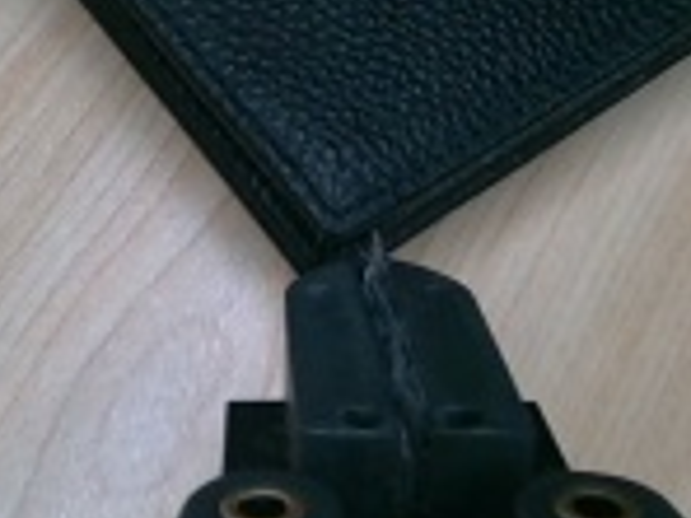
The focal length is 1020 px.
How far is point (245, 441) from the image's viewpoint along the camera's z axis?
0.292 ft

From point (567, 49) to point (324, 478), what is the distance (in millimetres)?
81

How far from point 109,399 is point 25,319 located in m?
0.016

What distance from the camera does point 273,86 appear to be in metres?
0.128

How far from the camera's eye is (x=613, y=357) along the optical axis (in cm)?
13.6

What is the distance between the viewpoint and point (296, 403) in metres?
0.082

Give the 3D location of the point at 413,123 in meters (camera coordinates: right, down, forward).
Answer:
(0.008, -0.017, 0.129)

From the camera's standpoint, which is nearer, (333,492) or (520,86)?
(333,492)

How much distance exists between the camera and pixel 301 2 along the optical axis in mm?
134

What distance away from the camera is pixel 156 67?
0.137m

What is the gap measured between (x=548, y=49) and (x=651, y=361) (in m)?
0.043

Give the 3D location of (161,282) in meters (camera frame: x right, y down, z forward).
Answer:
(-0.025, 0.003, 0.134)

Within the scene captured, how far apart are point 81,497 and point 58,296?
27mm

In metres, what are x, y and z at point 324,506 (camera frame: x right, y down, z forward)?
(-0.002, 0.018, 0.073)

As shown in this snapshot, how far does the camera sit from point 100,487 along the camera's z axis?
12.1cm

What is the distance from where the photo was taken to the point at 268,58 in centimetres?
13.0

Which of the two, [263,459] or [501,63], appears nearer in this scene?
[263,459]

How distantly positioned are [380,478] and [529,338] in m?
0.062

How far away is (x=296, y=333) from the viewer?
92mm

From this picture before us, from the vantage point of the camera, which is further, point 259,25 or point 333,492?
point 259,25

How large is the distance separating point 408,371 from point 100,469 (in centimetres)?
5.3
